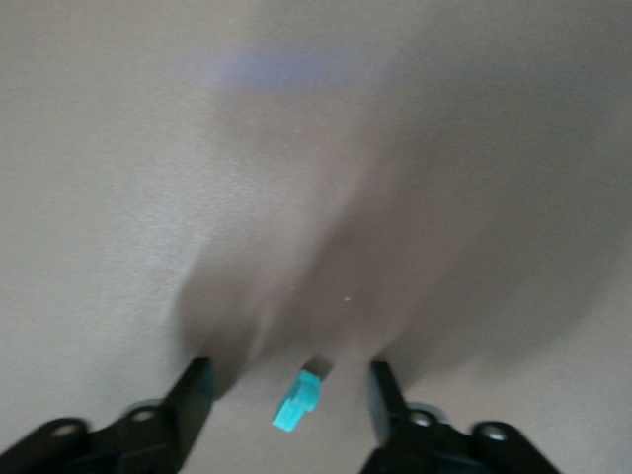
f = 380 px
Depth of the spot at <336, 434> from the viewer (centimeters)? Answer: 15.7 centimeters
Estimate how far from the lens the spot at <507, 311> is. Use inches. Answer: 5.6 inches
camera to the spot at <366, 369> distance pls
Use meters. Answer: 0.150 meters
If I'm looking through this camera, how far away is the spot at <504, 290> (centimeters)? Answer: 14.1 centimeters
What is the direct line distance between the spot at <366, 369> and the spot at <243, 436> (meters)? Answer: 0.060 meters
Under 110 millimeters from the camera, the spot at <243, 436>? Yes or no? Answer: no
